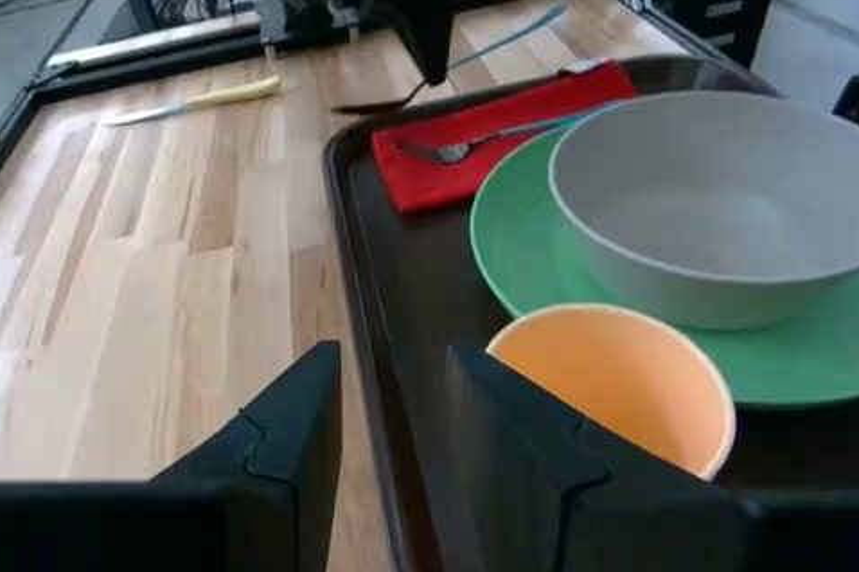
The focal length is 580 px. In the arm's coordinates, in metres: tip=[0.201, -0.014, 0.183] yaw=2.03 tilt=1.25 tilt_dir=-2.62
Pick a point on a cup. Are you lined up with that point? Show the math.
Cup: at (615, 384)
Going straight down, the gripper lands: below the image
Error right in the image ≈ 0.082 m
Error up in the image ≈ 0.091 m
Image right, in the arm's axes = (cos(yaw), sin(yaw)) = (cos(2.03), sin(2.03)) = (-0.443, 0.896)
Image up, in the arm's axes = (-sin(yaw), cos(yaw)) = (-0.896, -0.443)
Move = error right × image right + error up × image up = 0.082 × (-0.443, 0.896) + 0.091 × (-0.896, -0.443) = (-0.118, 0.033) m
Goal = tip + move = (0.201, -0.014) + (-0.118, 0.033) = (0.083, 0.019) m
Distance to move = √((-0.118)² + 0.033²) = 0.123 m
Lined up (within 0.02 m)? 0.123 ≥ 0.02, so no
